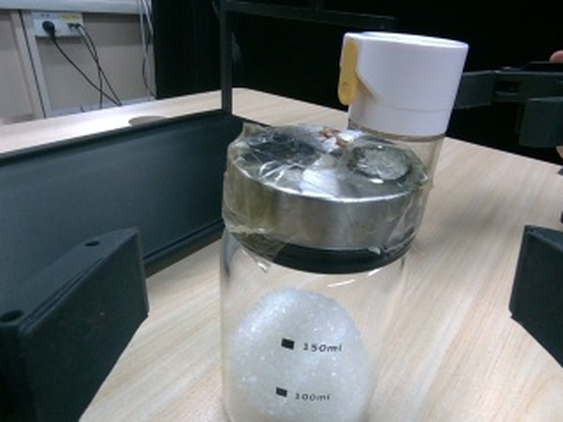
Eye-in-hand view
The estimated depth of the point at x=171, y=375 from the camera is 17.4 centimetres.
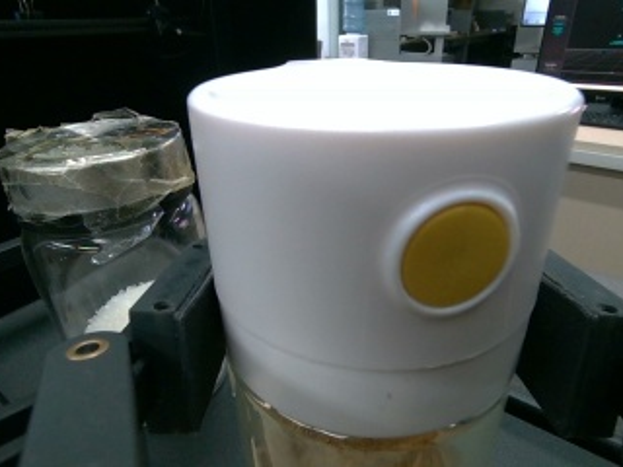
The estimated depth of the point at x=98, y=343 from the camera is 6.8 centimetres.
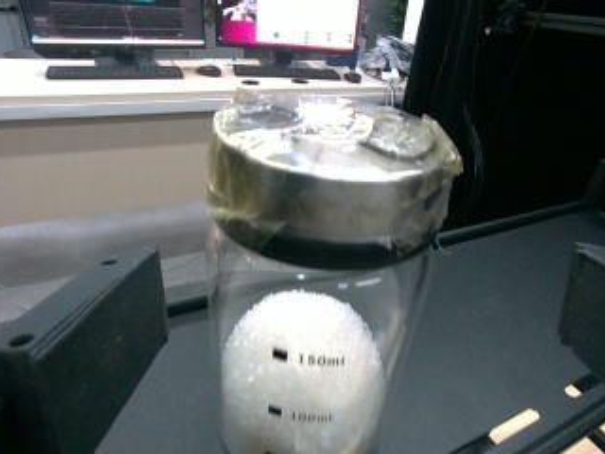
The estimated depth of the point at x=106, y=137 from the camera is 138.0 centimetres.
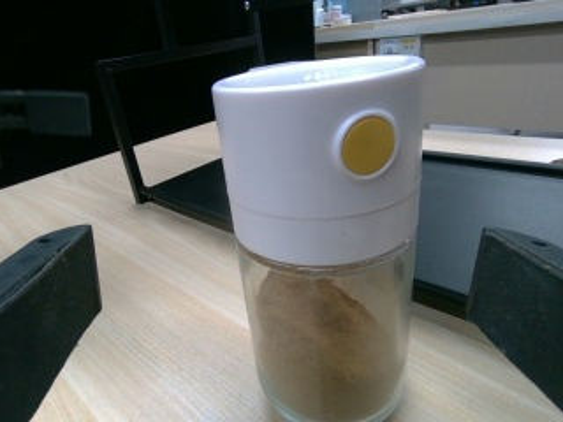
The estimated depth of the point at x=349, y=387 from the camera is 14.0 centimetres.
